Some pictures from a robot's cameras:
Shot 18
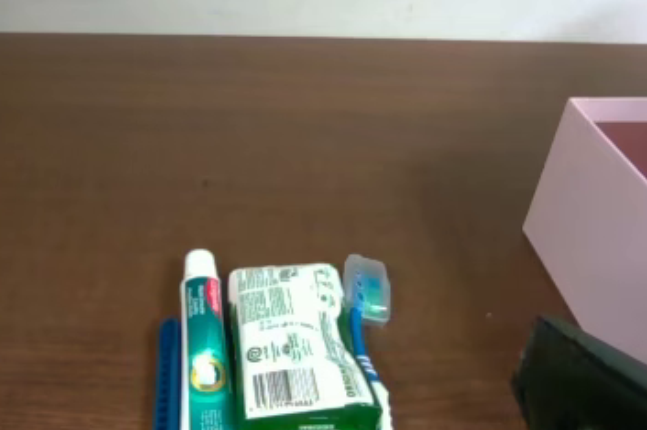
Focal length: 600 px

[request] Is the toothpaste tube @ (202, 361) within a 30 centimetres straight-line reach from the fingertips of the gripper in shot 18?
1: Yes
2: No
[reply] 1
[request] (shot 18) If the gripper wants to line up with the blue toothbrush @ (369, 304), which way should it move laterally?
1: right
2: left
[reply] 1
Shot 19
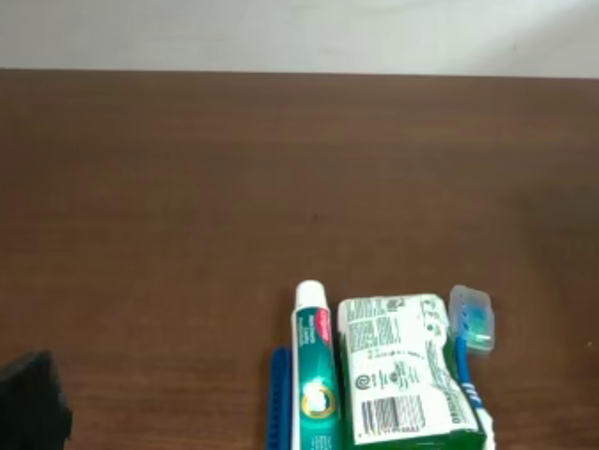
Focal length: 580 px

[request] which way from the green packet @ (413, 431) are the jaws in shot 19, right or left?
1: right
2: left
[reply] 2
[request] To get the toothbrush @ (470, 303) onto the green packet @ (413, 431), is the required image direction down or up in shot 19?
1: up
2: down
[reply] 2
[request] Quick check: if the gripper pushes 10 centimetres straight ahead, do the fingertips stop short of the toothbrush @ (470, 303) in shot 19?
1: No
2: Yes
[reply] 2
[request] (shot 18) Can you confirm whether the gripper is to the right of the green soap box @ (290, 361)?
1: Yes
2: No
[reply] 2
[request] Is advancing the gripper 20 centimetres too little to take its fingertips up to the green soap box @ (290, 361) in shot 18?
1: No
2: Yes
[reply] 1
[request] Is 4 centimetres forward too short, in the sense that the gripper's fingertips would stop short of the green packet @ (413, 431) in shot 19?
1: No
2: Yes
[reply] 2
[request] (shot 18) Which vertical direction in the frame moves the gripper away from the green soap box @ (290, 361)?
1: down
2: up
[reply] 2
